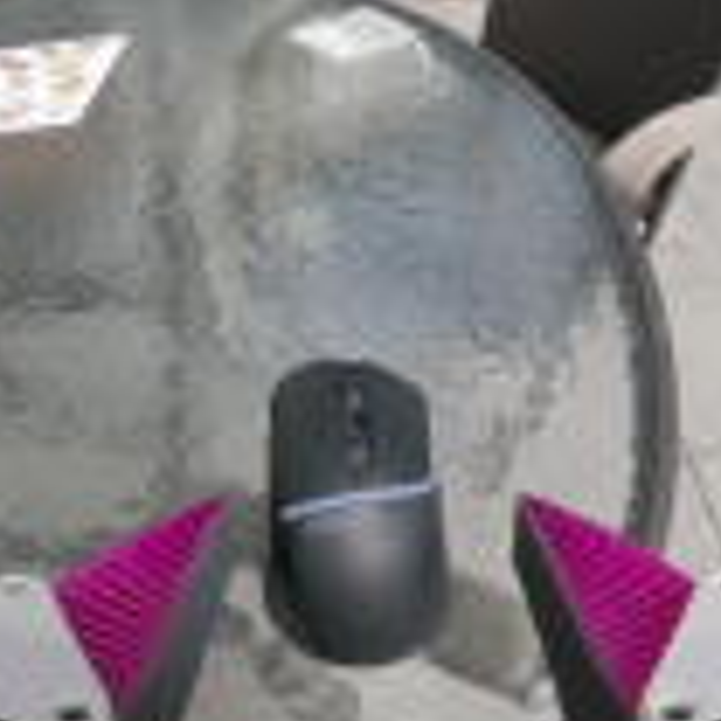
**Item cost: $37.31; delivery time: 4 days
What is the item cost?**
$37.31

**Depth check: which is nearer the camera, the point at (51, 142) or the point at (86, 259)?**
The point at (86, 259).

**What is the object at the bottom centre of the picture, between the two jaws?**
It is a dark computer mouse.

**camera distance: the round grey marbled table at (350, 190) less than the dark grey computer mouse at (350, 509)? Return a boolean.**
False

**Distance of the point at (655, 100) from the lens?**
87.2 centimeters.

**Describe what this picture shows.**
A gripper with two magenta-and-black jaws is held open around a dark computer mouse on a round, textured glass-like table, with a printed sheet at the upper left and a tiled floor beyond the edge.

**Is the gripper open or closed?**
It is open.

